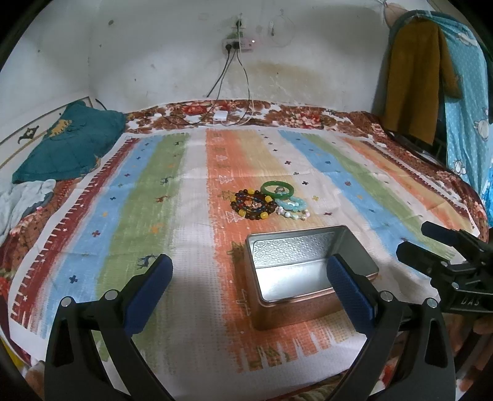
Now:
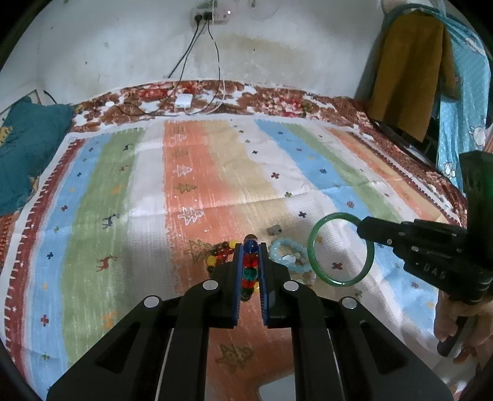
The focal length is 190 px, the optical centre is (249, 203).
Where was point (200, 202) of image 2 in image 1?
[232, 173]
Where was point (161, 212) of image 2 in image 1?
[204, 177]
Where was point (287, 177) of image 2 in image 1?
[297, 164]
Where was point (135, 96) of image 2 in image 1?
[179, 110]
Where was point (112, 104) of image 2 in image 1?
[160, 115]
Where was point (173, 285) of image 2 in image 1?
[207, 210]
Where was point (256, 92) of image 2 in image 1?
[280, 109]
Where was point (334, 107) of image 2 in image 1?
[350, 121]
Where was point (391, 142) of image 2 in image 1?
[403, 149]
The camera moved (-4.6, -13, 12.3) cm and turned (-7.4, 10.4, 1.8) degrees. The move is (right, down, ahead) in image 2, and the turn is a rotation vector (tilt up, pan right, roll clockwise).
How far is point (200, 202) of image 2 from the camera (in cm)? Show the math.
In image 1: (232, 173)
Lens distortion: small
Without the rotation = (232, 173) rotated by (7.4, -10.4, -1.8) degrees = (194, 147)
Shift in y = 147 − 202 = -55 px
Pixels from centre = 147 − 203 = -56 px
Depth = (focal length × move down − pixels from centre × move ahead) ÷ shift = (190 × (-13) − (-56) × 12.3) ÷ (-55) = (-2470 − (-688.8)) ÷ (-55) = -1781.2 ÷ (-55) = 32.4 cm
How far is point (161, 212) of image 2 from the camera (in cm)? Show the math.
In image 1: (204, 177)
Lens distortion: too large to triangulate
Depth ≈ 28.7 cm
